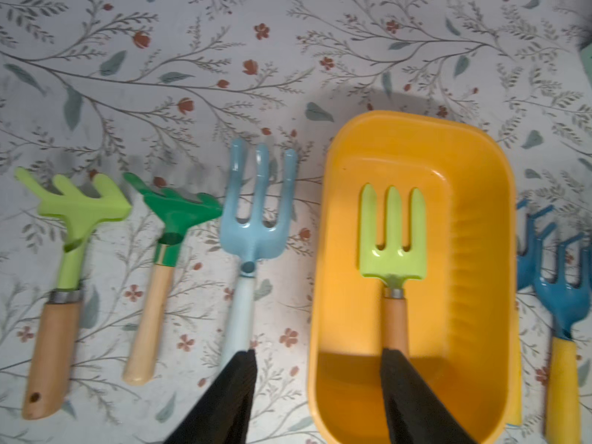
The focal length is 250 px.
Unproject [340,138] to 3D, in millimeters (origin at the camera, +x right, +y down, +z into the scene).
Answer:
(37, -63, 196)

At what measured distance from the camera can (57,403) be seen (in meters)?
0.21

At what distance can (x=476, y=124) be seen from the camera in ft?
0.88

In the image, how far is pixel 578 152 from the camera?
27.3cm

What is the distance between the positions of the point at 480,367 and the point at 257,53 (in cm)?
35.6

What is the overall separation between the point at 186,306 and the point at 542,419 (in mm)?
385

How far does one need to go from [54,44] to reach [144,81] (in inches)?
3.30

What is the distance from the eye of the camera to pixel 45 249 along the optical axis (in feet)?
0.78

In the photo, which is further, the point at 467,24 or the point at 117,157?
the point at 467,24

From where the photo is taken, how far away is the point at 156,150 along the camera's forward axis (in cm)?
24.8

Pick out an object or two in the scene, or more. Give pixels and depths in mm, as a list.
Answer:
- pale-blue fork (258,215): 241 mm
- hand rake (392,231): 244 mm

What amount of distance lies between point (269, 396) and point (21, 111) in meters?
0.33

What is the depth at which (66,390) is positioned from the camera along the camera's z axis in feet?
0.72

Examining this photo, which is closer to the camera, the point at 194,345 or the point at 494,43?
the point at 194,345

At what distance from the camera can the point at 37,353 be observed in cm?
21.3

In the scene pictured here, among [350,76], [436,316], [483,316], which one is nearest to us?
[483,316]

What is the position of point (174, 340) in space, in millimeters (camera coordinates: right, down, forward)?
(-108, 100, 234)

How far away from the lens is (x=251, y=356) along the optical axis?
9.5 cm
